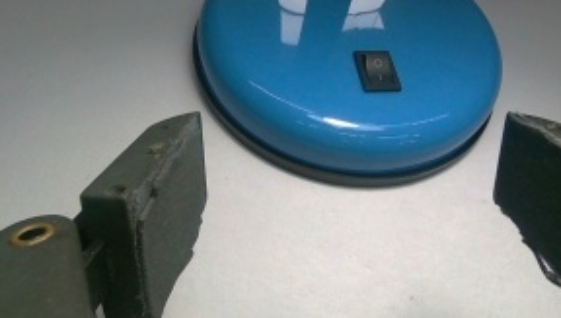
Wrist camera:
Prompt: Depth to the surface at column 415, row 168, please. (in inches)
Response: 6.5 in

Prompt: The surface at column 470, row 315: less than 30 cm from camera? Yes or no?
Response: yes

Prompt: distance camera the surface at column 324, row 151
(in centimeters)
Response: 15.7 cm

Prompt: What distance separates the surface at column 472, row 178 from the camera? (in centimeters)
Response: 17.3 cm

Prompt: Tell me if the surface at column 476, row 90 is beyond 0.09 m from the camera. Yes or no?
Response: yes

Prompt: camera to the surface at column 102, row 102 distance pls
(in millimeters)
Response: 181 mm

